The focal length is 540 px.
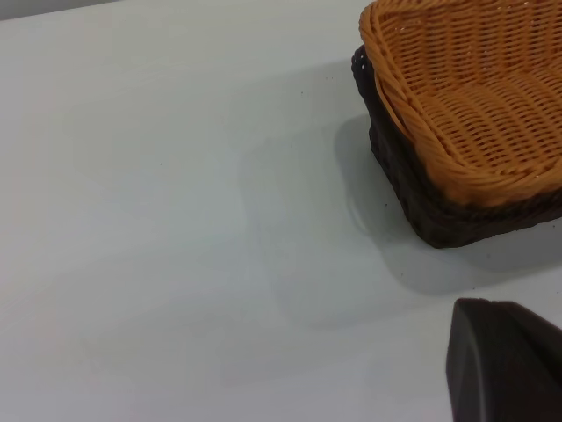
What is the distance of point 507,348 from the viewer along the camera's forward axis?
0.101 metres

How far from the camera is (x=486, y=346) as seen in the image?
102 millimetres

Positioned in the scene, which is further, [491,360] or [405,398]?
[405,398]

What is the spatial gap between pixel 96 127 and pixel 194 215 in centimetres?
14.5

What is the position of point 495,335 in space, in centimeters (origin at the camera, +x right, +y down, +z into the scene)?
(4.1, 2.3, 10.6)

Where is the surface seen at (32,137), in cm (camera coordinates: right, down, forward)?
(-24.3, -7.6, 51.8)

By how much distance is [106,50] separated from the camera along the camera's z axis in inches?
22.81

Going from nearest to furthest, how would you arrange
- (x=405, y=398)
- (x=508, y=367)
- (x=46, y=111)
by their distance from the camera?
(x=508, y=367), (x=405, y=398), (x=46, y=111)

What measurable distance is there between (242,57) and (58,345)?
0.324 m

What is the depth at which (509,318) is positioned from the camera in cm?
11.4

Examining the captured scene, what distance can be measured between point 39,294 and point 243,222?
6.79 inches

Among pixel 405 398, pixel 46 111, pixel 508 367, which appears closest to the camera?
pixel 508 367

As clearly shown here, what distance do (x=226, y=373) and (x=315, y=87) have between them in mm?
290

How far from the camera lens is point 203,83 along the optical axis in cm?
53.8

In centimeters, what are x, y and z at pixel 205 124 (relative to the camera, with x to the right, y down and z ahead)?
(-7.8, -8.9, 51.4)

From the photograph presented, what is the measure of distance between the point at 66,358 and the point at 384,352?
0.239m

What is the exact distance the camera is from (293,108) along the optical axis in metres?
0.524

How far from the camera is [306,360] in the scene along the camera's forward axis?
0.404 meters

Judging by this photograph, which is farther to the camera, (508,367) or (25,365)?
(25,365)

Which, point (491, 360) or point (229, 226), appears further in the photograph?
point (229, 226)

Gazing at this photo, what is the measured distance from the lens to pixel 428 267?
1.450 ft

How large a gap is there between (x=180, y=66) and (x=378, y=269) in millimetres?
289

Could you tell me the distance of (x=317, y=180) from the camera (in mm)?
483
